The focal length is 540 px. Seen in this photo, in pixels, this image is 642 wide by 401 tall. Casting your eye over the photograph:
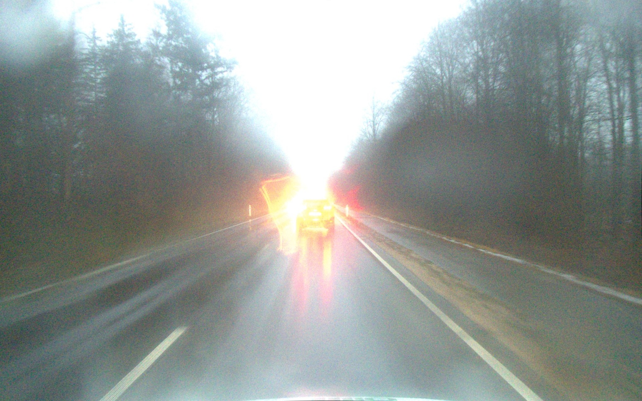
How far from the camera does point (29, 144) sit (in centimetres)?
2178

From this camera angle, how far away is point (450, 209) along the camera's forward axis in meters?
37.2

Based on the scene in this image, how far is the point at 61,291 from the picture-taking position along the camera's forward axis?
9.85 meters

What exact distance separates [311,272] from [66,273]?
1251 cm

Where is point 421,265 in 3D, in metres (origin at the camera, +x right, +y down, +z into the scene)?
(2.34, 1.61, 13.28)

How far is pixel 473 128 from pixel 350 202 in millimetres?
21070

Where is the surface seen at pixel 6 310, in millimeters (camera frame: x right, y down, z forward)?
(-4916, 1665, 8311)

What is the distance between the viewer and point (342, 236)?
2346 cm

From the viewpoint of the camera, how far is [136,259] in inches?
573

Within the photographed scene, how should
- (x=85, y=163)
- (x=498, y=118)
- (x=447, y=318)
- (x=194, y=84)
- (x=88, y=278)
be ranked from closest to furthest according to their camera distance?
(x=447, y=318)
(x=88, y=278)
(x=498, y=118)
(x=85, y=163)
(x=194, y=84)

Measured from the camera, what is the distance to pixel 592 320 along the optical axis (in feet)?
24.6

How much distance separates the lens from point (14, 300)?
8680mm

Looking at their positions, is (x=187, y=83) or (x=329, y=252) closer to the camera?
(x=329, y=252)

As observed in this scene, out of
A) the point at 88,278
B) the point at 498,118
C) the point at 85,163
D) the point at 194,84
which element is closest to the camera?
the point at 88,278

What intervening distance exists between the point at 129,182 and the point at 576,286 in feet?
91.2

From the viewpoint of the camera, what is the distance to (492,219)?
29.4 m

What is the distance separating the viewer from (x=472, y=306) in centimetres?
800

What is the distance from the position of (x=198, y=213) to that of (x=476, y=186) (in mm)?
23754

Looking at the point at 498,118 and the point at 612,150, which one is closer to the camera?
the point at 612,150

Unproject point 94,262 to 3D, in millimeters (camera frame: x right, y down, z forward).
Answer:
(-5865, 1584, 13649)

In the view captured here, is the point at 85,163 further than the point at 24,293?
Yes

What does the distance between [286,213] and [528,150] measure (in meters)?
11.1

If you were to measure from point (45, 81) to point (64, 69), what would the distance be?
665 inches
